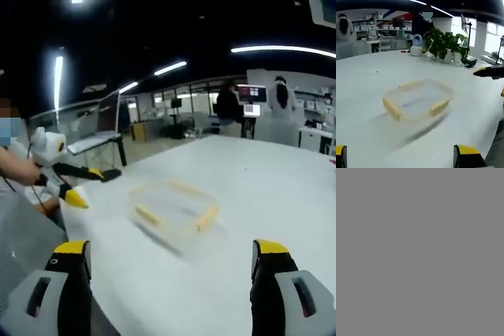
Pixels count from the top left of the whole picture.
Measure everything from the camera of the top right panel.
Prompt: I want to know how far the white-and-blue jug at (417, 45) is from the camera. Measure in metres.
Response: ~0.992 m.

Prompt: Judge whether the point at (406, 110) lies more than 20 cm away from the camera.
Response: Yes.

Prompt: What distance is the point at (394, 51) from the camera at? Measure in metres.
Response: ~1.199 m.

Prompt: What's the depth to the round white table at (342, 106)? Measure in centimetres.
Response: ~27.0 cm.

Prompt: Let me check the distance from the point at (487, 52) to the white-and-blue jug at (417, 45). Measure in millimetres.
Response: ~4795 mm.

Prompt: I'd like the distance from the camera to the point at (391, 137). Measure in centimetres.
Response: ~20.9 cm.

